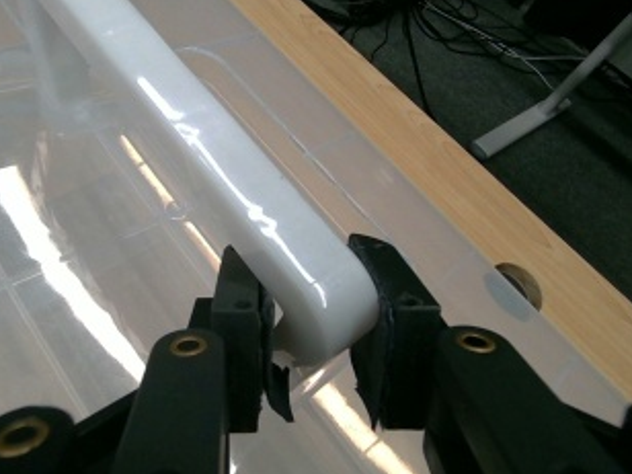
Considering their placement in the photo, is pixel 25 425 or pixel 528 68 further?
pixel 528 68

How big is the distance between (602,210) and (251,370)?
1.665 m

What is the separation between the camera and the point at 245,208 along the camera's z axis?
0.275 ft

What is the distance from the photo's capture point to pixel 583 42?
5.920ft

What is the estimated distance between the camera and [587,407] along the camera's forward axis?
1.174ft

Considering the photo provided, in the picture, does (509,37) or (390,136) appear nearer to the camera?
(390,136)

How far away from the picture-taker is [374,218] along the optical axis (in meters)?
0.385

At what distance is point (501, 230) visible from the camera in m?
0.421

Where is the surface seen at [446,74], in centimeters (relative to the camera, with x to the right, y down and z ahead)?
(44.8, -56.4, 160.6)

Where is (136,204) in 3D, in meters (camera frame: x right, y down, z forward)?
(-0.133, -0.024, 0.319)

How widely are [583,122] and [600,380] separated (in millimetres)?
1568

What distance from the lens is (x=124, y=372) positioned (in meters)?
0.263

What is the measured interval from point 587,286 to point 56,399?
1.408 ft

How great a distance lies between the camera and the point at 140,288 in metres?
0.291

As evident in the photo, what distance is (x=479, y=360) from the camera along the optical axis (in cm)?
6.8

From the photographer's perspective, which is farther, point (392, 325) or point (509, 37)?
point (509, 37)

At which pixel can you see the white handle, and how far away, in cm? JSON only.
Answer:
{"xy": [206, 187], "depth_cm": 8.6}

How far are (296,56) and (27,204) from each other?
0.294 meters
